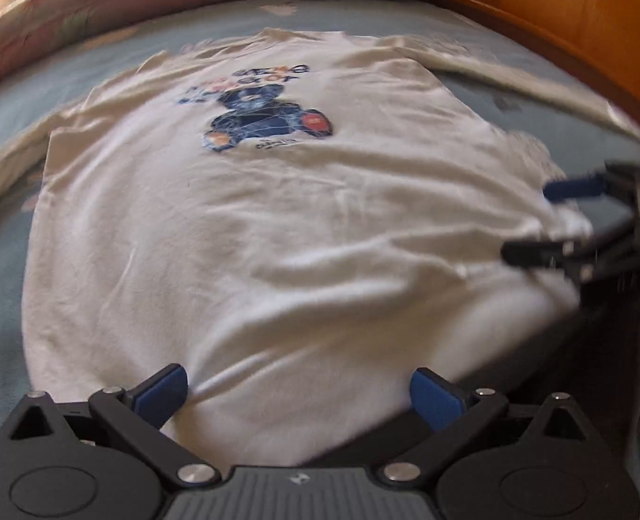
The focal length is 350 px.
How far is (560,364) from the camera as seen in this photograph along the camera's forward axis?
153 mm

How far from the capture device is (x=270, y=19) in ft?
1.722

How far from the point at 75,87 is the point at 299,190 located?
1.390 ft

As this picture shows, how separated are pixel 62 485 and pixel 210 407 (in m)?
0.094

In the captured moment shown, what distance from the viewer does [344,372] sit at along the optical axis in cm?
14.8

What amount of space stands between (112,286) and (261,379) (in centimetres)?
10.0

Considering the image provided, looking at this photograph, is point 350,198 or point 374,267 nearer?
point 374,267

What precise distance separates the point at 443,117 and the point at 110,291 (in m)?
0.307

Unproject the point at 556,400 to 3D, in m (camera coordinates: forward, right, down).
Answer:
(0.079, 0.070, 0.039)

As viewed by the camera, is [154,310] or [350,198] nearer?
[154,310]

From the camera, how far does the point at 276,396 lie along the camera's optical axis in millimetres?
139

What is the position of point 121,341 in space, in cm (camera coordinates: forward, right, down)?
(14.7, -9.6, 3.8)

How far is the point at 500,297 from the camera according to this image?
0.176 meters

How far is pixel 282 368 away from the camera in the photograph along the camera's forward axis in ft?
0.479

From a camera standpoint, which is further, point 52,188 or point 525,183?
point 525,183

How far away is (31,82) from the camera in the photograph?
1.424 ft

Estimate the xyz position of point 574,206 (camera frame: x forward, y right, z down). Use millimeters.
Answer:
(239, 217, -50)

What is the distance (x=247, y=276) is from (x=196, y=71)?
12.68 inches

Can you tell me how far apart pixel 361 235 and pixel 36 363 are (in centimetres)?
19.3

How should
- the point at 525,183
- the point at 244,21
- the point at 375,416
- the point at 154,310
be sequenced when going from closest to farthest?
1. the point at 375,416
2. the point at 154,310
3. the point at 525,183
4. the point at 244,21

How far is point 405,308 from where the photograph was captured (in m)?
0.168

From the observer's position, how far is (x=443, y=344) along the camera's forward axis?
158 mm

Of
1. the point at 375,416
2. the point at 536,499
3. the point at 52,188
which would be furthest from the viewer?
the point at 52,188
